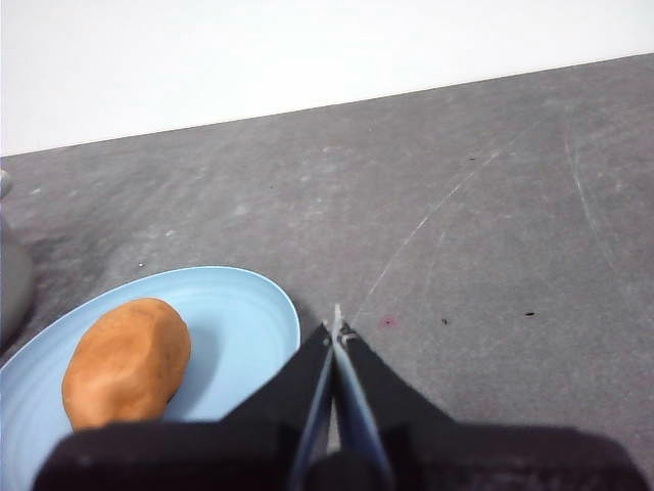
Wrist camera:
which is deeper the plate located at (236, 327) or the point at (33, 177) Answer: point at (33, 177)
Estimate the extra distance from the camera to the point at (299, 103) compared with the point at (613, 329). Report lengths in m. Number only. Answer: 0.500
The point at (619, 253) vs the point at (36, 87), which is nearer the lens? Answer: point at (619, 253)
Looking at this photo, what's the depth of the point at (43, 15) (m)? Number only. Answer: 0.721
